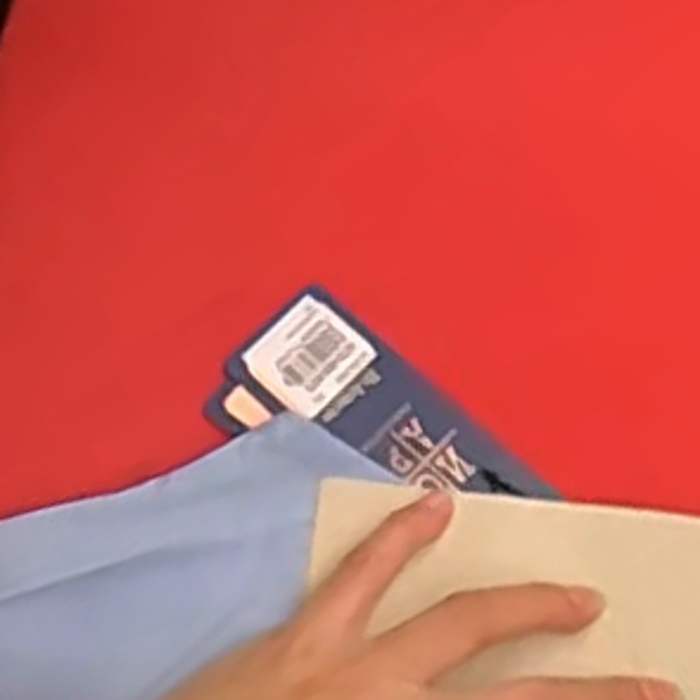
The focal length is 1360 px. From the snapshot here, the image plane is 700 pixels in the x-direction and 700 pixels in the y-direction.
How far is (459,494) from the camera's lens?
43.3 cm

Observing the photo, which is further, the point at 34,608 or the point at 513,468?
the point at 513,468

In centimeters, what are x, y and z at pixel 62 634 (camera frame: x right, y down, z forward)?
(-8.4, 8.3, 40.5)

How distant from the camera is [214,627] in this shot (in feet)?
1.354

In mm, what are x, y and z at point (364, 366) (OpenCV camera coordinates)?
(5, 5, 455)

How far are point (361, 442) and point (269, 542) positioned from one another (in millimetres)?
46

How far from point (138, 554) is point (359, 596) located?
0.068 meters

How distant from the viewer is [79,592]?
1.335 ft

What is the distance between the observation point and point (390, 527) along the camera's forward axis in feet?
1.370

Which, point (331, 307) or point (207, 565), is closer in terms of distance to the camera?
point (207, 565)

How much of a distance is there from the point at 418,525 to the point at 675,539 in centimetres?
8.2

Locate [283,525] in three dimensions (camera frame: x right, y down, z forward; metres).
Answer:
(-0.021, 0.054, 0.425)

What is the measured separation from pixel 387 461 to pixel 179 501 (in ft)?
0.227

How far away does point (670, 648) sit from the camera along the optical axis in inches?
16.67

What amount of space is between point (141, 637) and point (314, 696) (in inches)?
2.42

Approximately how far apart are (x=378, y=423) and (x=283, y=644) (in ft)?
0.283

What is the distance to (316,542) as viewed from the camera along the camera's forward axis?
42.7cm

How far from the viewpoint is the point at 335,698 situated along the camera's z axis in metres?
0.378

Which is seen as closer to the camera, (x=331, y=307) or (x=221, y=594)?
(x=221, y=594)

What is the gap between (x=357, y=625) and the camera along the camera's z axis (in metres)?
0.398

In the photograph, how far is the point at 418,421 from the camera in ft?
1.472
